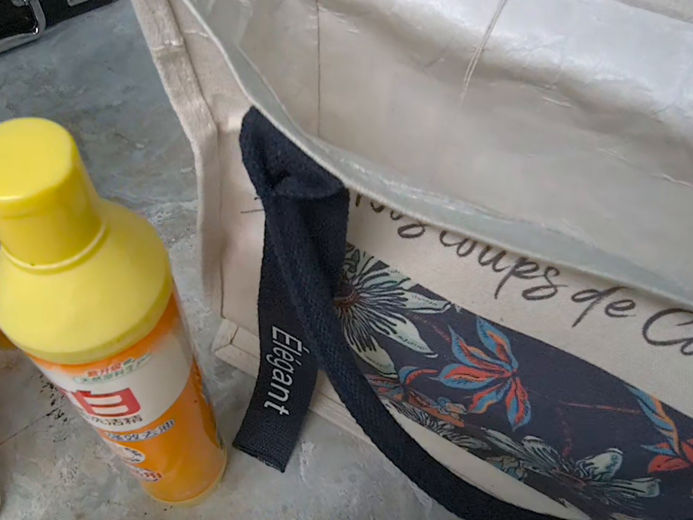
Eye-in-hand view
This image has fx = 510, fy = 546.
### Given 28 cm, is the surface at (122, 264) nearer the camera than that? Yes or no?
yes

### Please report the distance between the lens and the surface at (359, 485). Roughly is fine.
31 cm

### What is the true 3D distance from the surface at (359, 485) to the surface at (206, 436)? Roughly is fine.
12 cm

